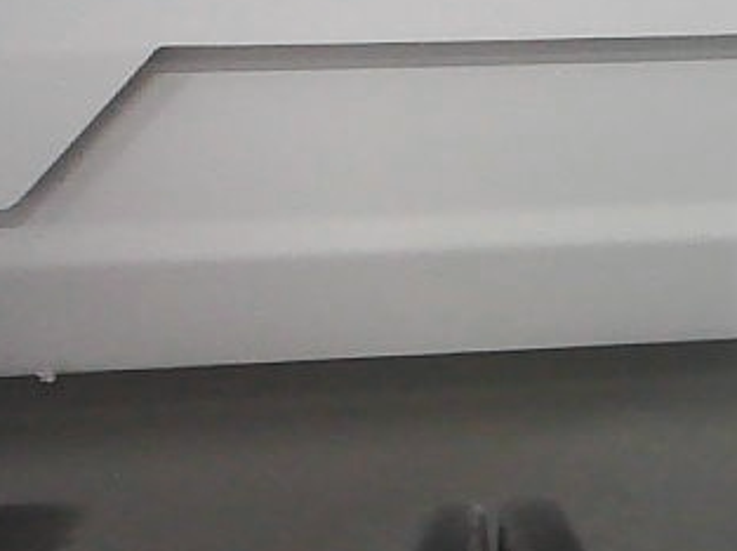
Is the camera more than 160 cm away from the white panel at pixel (519, 248)?
A: No B: Yes
Answer: A: No
Is the point at (377, 530) or the point at (300, 224) the nearer one?
A: the point at (377, 530) B: the point at (300, 224)
Answer: A: the point at (377, 530)
Judging from the image, how far is the point at (377, 530) from the white panel at pixel (519, 248)?
A: 15.4 cm B: 32.2 cm C: 67.4 cm D: 7.4 cm
Answer: B: 32.2 cm
Given the point at (719, 399) and the point at (114, 528), return the one farther from the camera.
A: the point at (719, 399) B: the point at (114, 528)
Answer: A: the point at (719, 399)
Which is further off, the point at (450, 354) or the point at (698, 465)?
A: the point at (450, 354) B: the point at (698, 465)
Answer: A: the point at (450, 354)
From the camera, how far is the point at (476, 133)?
A: 56.3 cm B: 84.8 cm
Answer: B: 84.8 cm
